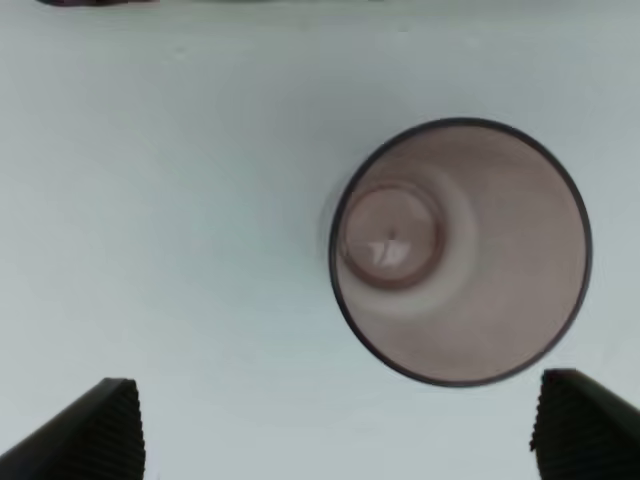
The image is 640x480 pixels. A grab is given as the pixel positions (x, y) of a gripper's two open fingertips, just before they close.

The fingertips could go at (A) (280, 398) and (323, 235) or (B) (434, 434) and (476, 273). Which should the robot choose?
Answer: B

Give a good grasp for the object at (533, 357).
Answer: [[328, 334], [604, 290]]

